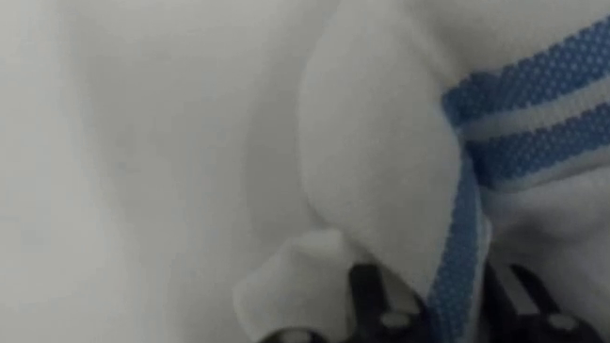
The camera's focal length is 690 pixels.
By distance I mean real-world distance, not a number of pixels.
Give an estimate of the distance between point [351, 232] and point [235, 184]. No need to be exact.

4 centimetres

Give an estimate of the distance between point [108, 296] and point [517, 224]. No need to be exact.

11 centimetres

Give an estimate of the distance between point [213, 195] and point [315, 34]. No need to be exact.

5 centimetres

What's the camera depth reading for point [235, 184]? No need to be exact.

18 centimetres

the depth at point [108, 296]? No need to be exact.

20 centimetres

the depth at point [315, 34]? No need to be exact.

17 centimetres

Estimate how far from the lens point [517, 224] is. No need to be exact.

16 centimetres

